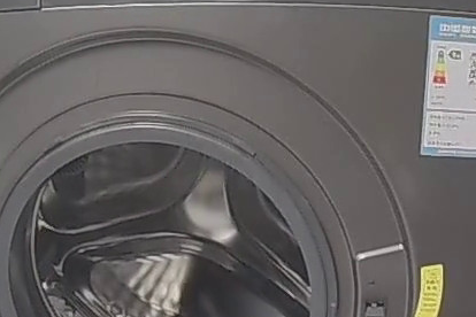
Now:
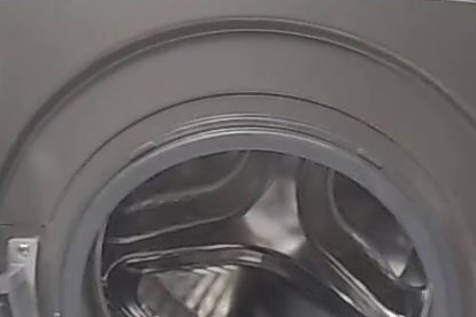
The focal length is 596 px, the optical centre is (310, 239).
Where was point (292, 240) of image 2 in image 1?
[227, 230]
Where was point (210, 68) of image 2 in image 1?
[108, 72]
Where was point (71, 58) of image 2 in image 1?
out of view
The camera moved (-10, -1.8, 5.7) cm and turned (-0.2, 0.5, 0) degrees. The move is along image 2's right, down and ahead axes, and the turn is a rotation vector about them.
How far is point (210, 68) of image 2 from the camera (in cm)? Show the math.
Same point in image 1: (108, 72)
Lens distortion: too large to triangulate
Depth by eye ≈ 40.8 cm
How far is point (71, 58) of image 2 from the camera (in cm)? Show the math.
Same point in image 1: out of view, so can't triangulate
Depth by eye ≈ 39.7 cm
